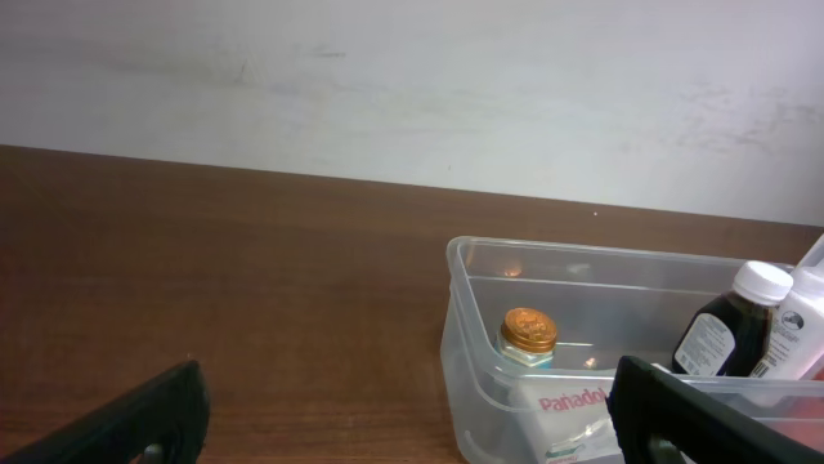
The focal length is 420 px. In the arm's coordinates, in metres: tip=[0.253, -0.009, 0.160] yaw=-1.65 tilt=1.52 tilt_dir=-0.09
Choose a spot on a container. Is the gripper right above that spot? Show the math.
Container: pixel (470, 321)
Spot straight below the gripper: below the picture
Offset right in the picture ≈ 0.045 m
Offset up in the picture ≈ 0.115 m
Picture right, in the arm's axes = (cos(yaw), sin(yaw)) = (cos(-1.65), sin(-1.65)) = (-0.079, -0.997)
Picture up, in the arm's axes = (-sin(yaw), cos(yaw)) = (0.997, -0.079)
Move = offset right × picture right + offset up × picture up = 0.045 × (-0.079, -0.997) + 0.115 × (0.997, -0.079) = (0.111, -0.054) m
New position = tip + move = (0.253, -0.009) + (0.111, -0.054) = (0.364, -0.063) m
Distance to move = √(0.111² + (-0.054)²) = 0.123 m
Lined up (within 0.02 m)? 0.123 ≥ 0.02, so no
